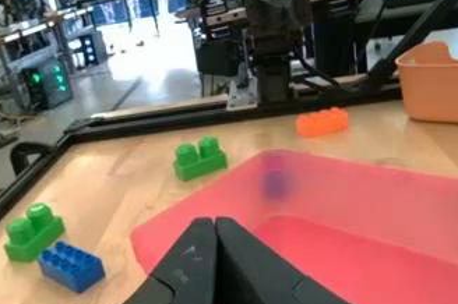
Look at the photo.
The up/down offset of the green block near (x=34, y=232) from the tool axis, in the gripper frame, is 17.2 centimetres down.
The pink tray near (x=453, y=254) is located 31.0 centimetres from the end effector's fingertips.
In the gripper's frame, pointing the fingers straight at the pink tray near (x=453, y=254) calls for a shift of 20.2 centimetres to the right and 12.3 centimetres down.
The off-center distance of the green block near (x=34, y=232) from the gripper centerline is 15.8 centimetres to the left.
